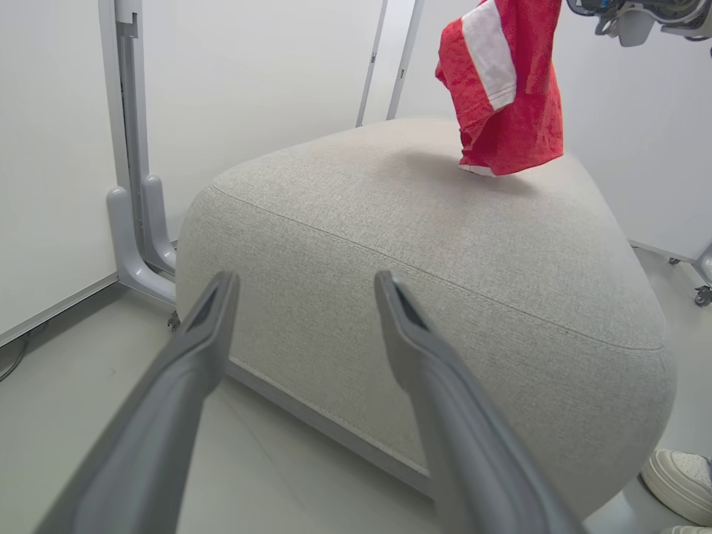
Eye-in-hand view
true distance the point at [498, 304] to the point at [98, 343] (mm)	631
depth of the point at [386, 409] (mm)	392
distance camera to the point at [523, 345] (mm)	320
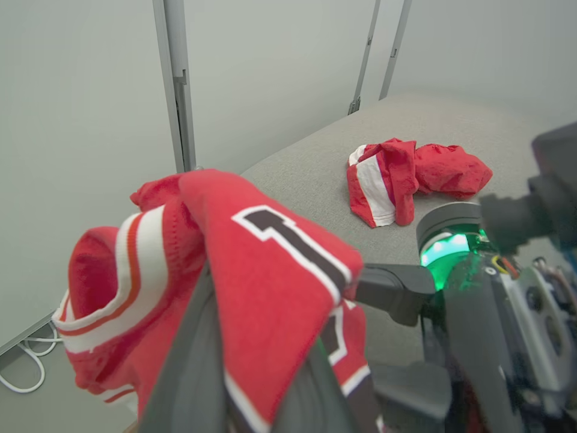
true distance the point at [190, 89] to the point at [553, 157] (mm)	724
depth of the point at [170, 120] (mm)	658
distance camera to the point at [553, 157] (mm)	73
